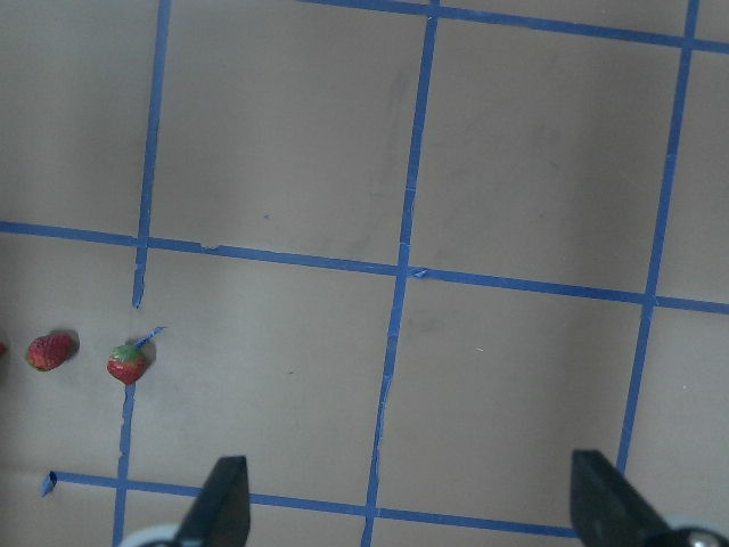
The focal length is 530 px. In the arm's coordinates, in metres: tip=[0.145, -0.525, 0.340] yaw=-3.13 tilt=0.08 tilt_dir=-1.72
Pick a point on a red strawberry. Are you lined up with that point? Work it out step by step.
Red strawberry: at (49, 350)
Going straight down, the gripper lands at: (378, 328)
Offset right in the picture ≈ -0.299 m
Offset up in the picture ≈ -0.010 m
Picture right, in the arm's axes = (cos(yaw), sin(yaw)) = (cos(-3.13), sin(-3.13)) = (-1.000, -0.012)
Picture up, in the arm's axes = (-sin(yaw), cos(yaw)) = (0.012, -1.000)
Move = offset right × picture right + offset up × picture up = -0.299 × (-1.000, -0.012) + (-0.010) × (0.012, -1.000) = (0.299, 0.014) m
Target = tip + move = (0.145, -0.525) + (0.299, 0.014) = (0.444, -0.511) m
Distance to move = √(0.299² + 0.014²) = 0.299 m
Lined up (within 0.02 m)? 0.299 ≥ 0.02, so no
